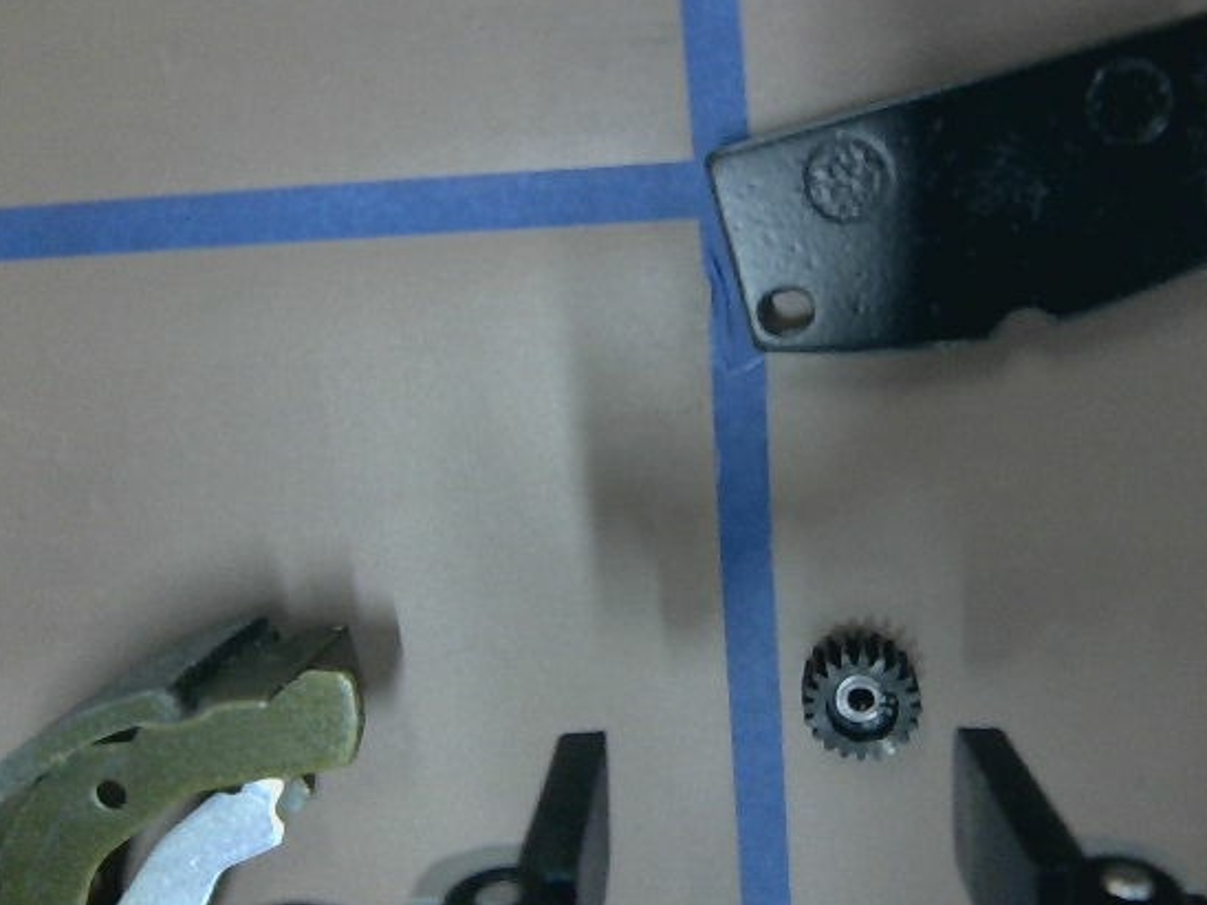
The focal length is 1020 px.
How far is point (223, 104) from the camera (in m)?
0.184
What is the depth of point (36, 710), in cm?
21.6
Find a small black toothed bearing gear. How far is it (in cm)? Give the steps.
Position in the image: (862, 701)
Edge pixels: (861, 630), (861, 758)
Size in pixels = 758 - 630 = 128 px
True size ≈ 2.3 cm
Depth = focal length · true size / size in pixels = 1020 · 2.3 / 128 = 18.3 cm
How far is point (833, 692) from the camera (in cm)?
18.8
